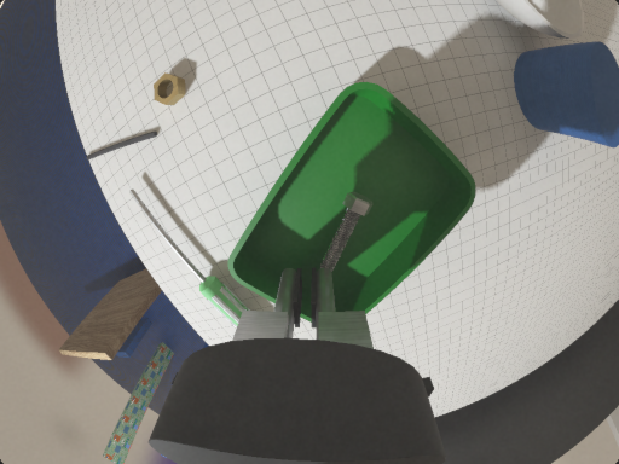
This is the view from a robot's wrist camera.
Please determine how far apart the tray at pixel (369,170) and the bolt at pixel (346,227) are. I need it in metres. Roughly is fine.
Roughly 0.03 m.
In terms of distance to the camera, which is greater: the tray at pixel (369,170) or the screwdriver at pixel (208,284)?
The screwdriver.
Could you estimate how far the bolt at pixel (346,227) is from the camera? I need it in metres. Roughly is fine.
Roughly 0.12 m.
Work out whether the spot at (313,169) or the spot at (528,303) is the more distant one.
The spot at (528,303).
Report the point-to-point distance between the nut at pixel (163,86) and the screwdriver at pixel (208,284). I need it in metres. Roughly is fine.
Roughly 0.12 m.
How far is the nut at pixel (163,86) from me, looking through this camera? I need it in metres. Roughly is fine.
Roughly 0.10 m.
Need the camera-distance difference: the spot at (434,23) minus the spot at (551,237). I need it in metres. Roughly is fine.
Roughly -0.05 m.
